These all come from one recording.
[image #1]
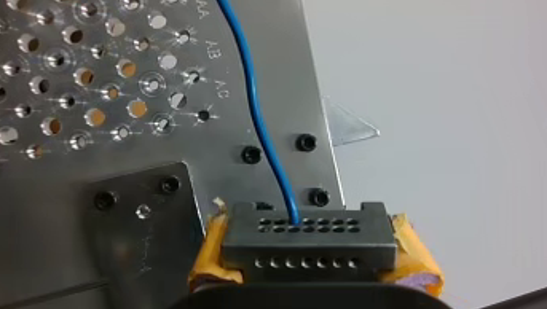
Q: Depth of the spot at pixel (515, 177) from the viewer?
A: 295mm.
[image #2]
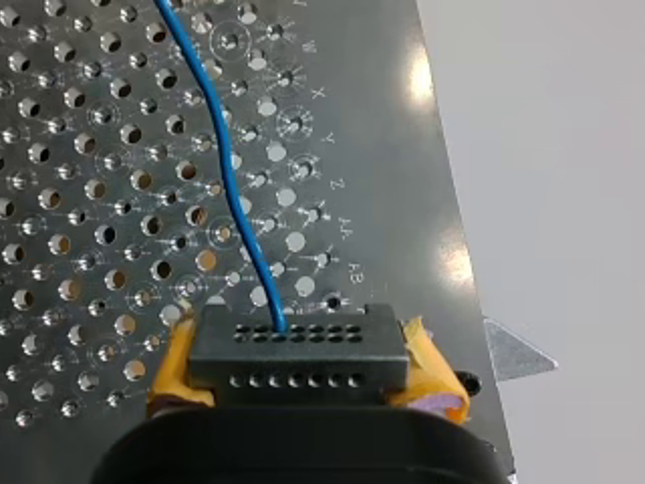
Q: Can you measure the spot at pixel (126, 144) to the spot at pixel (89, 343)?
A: 87mm.
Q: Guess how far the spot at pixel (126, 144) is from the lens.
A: 259mm.
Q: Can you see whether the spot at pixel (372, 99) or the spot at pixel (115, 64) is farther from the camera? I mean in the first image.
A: The spot at pixel (372, 99).
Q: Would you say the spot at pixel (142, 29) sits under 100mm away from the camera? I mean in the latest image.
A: No.
